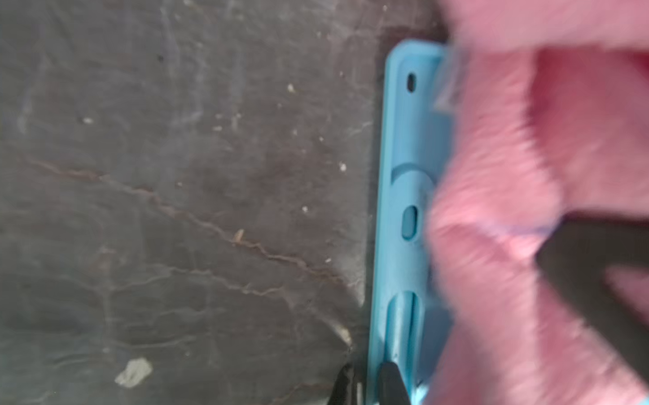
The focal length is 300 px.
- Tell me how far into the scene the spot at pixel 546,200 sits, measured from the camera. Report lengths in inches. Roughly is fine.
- 2 inches
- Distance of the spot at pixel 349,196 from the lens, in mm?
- 82 millimetres
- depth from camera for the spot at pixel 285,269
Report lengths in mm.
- 84 millimetres
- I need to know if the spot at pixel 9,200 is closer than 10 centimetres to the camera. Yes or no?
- yes
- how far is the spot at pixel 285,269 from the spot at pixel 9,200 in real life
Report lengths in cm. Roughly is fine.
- 6 centimetres
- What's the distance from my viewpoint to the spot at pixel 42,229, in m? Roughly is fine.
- 0.07 metres
